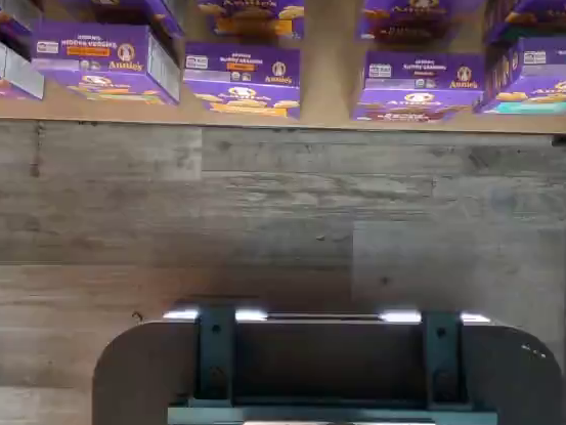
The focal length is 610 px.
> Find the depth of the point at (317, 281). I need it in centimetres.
100.2
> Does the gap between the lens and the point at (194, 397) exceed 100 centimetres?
nope
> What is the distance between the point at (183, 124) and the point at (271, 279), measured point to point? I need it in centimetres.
28.4
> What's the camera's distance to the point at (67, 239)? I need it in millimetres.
1019
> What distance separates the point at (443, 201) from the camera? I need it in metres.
0.999
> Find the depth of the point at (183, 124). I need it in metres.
0.970
